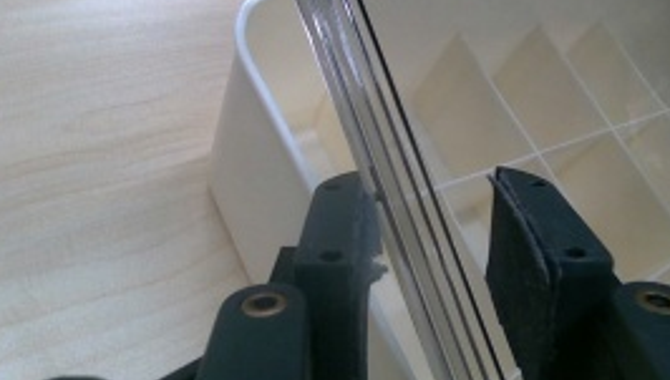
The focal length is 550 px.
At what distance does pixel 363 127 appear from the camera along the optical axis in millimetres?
95

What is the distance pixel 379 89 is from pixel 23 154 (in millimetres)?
145

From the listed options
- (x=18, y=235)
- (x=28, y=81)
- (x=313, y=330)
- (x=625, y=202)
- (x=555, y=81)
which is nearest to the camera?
(x=313, y=330)

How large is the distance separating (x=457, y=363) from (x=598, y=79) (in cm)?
22.7

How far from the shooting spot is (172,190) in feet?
0.663

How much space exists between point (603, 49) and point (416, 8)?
131 millimetres

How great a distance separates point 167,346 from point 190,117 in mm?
88

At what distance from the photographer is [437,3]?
21.2cm

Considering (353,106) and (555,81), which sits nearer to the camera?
(353,106)

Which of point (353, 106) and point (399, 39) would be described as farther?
point (399, 39)

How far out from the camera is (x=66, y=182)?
7.46 inches

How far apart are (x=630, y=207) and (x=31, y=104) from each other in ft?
0.789

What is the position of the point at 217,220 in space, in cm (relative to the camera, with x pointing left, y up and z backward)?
(4.2, -1.1, -20.3)

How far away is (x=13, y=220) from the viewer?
0.178m

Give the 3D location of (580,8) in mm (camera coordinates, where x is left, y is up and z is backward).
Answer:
(-128, 94, -272)

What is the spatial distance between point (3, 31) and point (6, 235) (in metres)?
0.080

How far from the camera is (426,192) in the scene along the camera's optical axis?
0.308 ft

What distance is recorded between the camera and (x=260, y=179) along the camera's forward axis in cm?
16.2

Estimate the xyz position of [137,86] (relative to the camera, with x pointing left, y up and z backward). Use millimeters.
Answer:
(76, 40, -216)

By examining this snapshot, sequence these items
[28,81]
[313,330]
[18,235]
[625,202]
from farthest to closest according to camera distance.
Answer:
[625,202] > [28,81] > [18,235] > [313,330]

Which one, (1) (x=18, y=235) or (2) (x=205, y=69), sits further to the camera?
(2) (x=205, y=69)

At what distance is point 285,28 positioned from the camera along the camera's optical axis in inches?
6.82

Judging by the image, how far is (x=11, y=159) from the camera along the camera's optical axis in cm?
18.6
